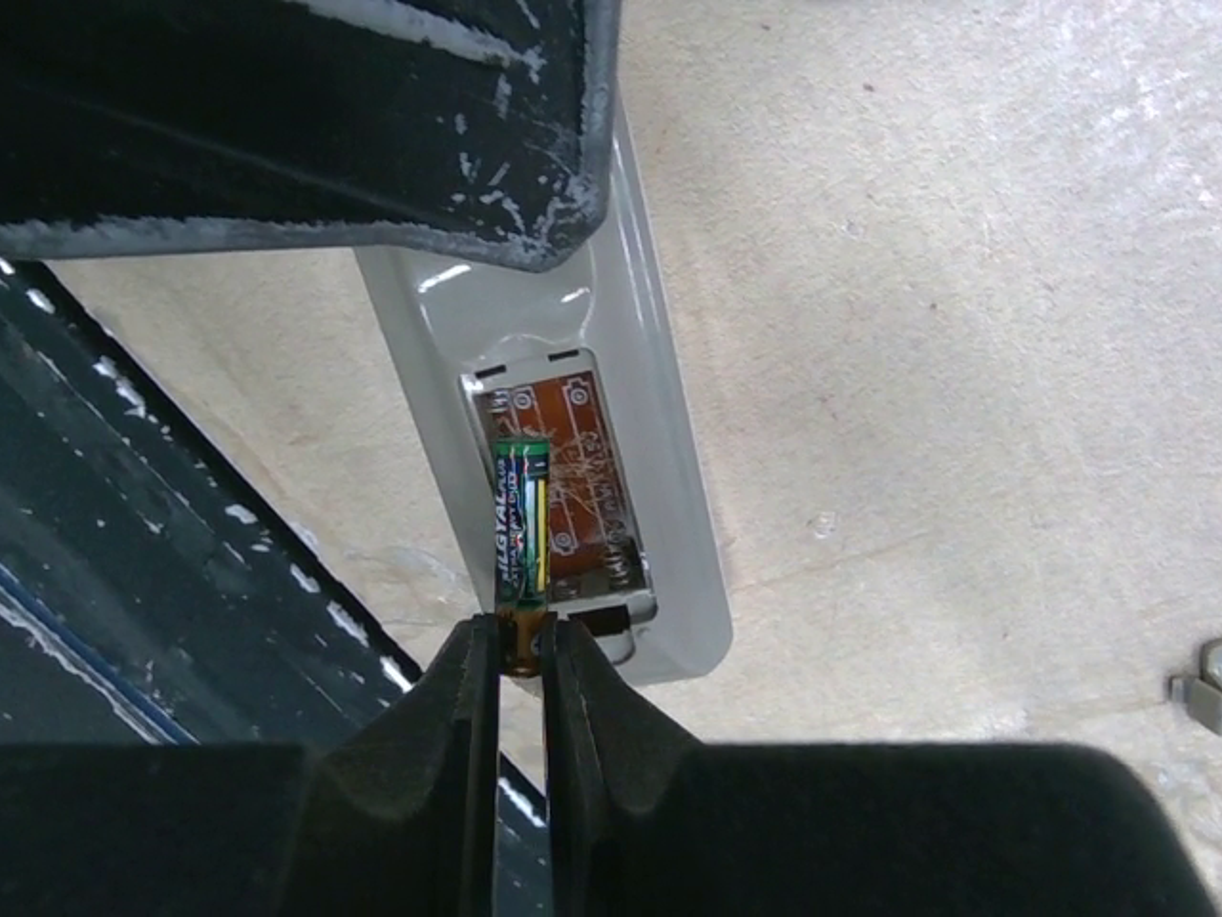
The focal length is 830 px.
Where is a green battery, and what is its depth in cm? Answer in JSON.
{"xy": [516, 453], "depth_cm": 13.9}
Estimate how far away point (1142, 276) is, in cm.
14.4
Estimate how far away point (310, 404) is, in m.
0.170
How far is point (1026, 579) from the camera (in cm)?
17.3
